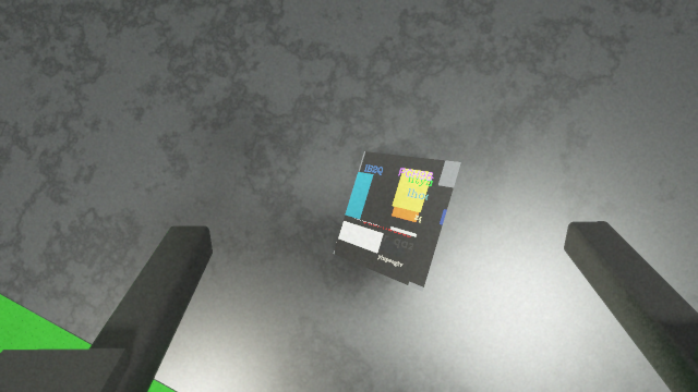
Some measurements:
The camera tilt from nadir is 7 degrees.
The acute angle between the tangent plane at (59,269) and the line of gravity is 90 degrees.
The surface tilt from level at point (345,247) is 47 degrees.
